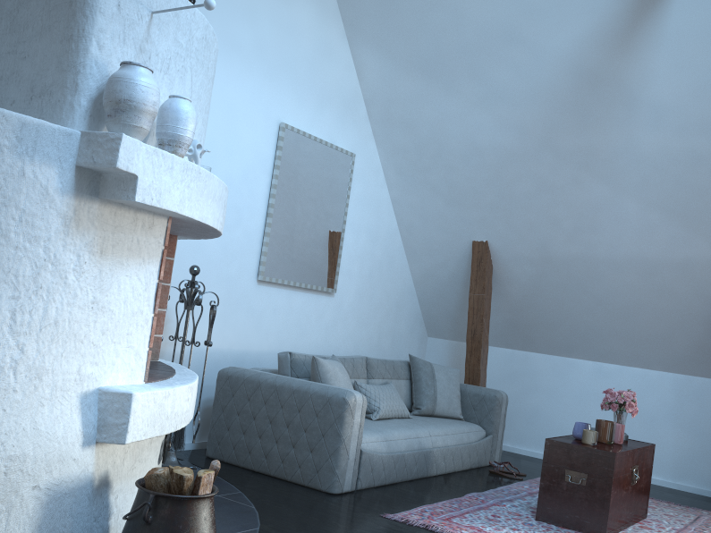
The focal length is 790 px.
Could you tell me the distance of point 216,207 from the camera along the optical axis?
11.9 feet

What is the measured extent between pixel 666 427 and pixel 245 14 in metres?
4.74

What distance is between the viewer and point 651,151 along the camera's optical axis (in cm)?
569

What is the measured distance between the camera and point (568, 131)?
5.95 m

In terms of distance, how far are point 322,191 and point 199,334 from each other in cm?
163

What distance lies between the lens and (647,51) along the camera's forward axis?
532 centimetres

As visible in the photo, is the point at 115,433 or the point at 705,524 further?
the point at 705,524

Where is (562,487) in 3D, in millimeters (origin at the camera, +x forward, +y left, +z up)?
(4649, -1218, -1305)

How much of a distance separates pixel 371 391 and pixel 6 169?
3.52m

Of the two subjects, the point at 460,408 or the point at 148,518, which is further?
the point at 460,408

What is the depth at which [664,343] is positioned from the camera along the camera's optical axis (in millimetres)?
6568

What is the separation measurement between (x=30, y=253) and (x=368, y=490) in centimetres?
283

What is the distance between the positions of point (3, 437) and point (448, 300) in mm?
5357

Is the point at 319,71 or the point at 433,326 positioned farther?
the point at 433,326

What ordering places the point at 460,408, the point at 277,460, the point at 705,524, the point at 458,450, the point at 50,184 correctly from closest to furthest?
the point at 50,184, the point at 277,460, the point at 705,524, the point at 458,450, the point at 460,408

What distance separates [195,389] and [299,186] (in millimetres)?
2677

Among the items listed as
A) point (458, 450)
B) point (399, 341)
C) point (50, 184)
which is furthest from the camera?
point (399, 341)

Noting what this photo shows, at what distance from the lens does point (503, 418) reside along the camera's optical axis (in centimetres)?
655

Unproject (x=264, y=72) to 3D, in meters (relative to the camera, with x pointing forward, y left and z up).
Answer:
(5.76, 0.66, 1.40)

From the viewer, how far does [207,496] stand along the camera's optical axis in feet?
9.95

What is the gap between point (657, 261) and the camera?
617 cm

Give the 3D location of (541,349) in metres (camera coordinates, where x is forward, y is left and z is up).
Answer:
(7.32, -1.72, -0.77)

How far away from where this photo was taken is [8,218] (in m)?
2.73
